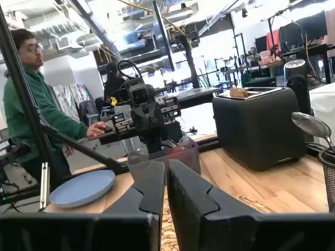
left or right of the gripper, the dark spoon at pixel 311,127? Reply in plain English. Relative to the gripper, the dark spoon at pixel 311,127 is on the right.
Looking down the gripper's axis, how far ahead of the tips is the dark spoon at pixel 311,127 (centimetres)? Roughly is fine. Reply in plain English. In the pointing direction, the distance still to close between the jaws and the dark spoon at pixel 311,127 is 26 cm.
